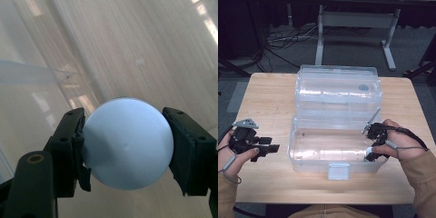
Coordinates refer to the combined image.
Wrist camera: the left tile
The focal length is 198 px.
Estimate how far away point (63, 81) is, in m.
0.165
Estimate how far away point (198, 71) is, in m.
0.148
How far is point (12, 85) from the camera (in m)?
0.173
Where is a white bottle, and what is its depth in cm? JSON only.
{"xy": [126, 143], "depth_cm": 7.9}
